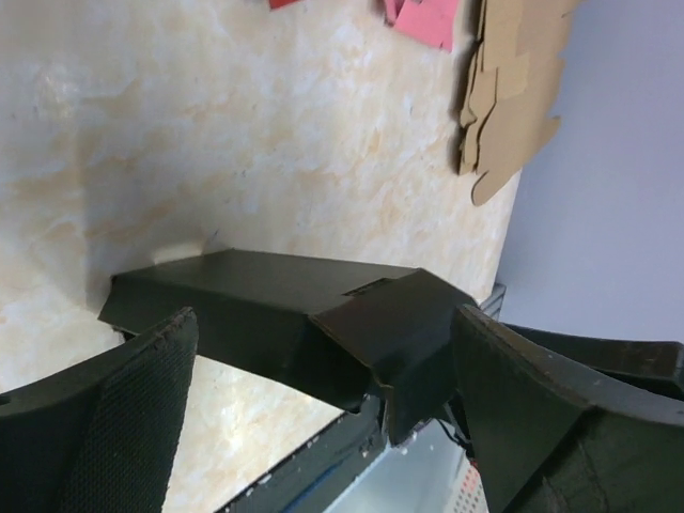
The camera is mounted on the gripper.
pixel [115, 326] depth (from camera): 22 cm
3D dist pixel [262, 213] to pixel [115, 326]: 11 cm
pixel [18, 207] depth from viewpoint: 18 cm
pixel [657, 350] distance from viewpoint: 19 cm
